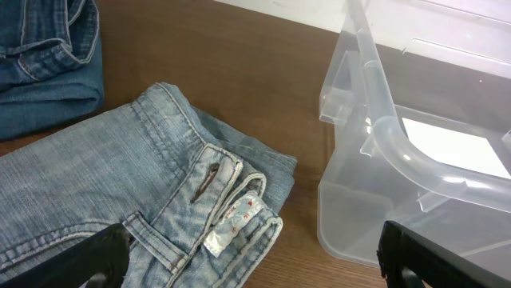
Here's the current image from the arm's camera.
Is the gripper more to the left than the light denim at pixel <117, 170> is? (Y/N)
N.

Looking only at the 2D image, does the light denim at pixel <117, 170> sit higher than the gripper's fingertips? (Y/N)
Y.

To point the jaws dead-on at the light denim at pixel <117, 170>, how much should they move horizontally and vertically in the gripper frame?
Go 102mm left and 30mm down.

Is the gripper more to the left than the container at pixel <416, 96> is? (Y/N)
Y.

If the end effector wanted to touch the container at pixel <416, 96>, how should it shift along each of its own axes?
You'd move 231mm right, 29mm down and 293mm forward.

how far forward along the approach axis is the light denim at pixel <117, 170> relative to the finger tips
The light denim at pixel <117, 170>: 92mm.

